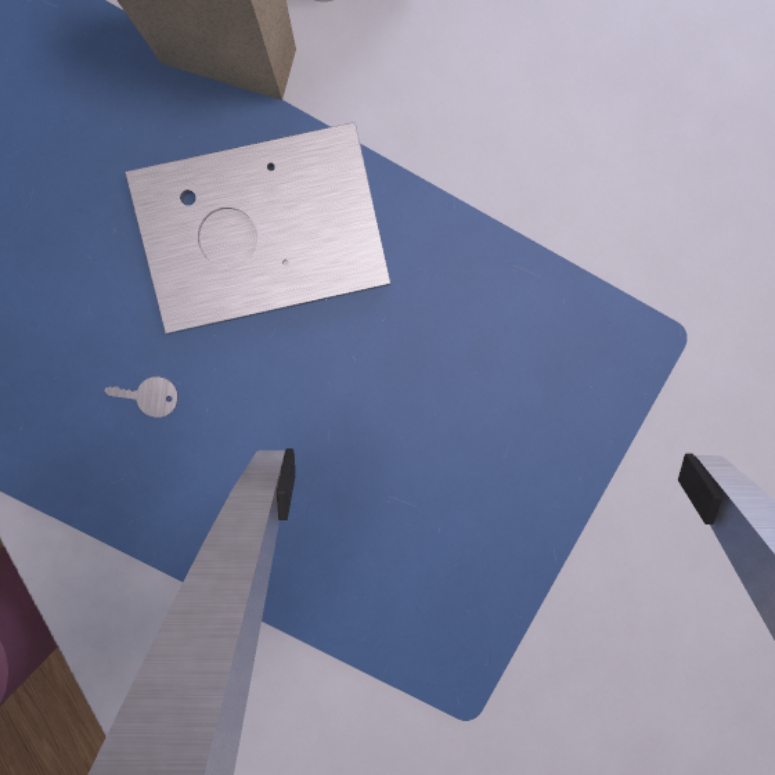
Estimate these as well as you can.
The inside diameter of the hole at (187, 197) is 1 centimeter.
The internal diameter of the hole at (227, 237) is 4 centimeters.
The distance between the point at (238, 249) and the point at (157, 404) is 11 centimeters.
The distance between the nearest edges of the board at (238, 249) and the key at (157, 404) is 3 centimeters.
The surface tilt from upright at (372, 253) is 90°.
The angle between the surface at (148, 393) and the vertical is 90°.
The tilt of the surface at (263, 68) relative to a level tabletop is 90°.
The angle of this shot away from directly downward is 5°.
